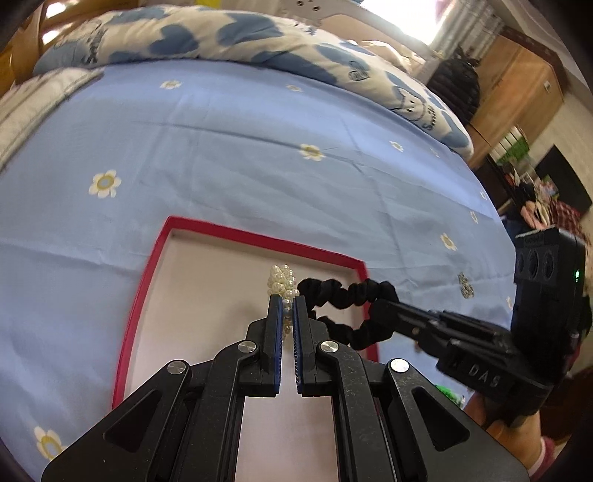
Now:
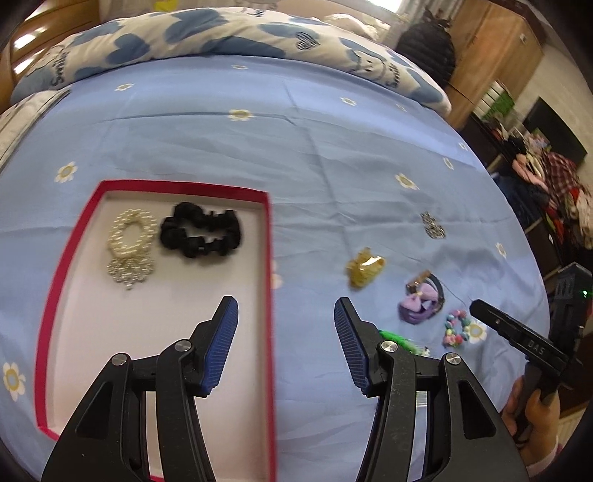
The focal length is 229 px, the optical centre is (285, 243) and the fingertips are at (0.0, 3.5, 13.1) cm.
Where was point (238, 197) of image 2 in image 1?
[335, 262]
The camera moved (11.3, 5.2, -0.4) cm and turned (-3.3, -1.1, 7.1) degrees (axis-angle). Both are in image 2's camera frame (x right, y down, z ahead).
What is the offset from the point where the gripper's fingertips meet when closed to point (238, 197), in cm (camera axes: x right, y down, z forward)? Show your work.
In image 1: (335, 262)
Lens distortion: small
With the camera's turn undone = (335, 262) rotated by (3.3, 1.1, -7.1) degrees = (341, 242)
Disparity in x = 341 − 238 = 103 px
Pixels from centre = 341 − 285 = 56 px
Depth = (focal length × move right − pixels from centre × move ahead) / disparity = (229 × 11.3 − 56 × (-0.4)) / 103 = (2587.7 − (-22.4)) / 103 = 2610.1 / 103 = 25.3 cm
Right of the camera ≈ -5.3 cm
Down from the camera ≈ -5.3 cm
Offset = (right, down, depth) − fingertips = (-5.3, -5.3, 25.3) − (0.0, 3.5, 13.1) = (-5.3, -8.8, 12.2) cm
Is that point where the fingertips would close? no
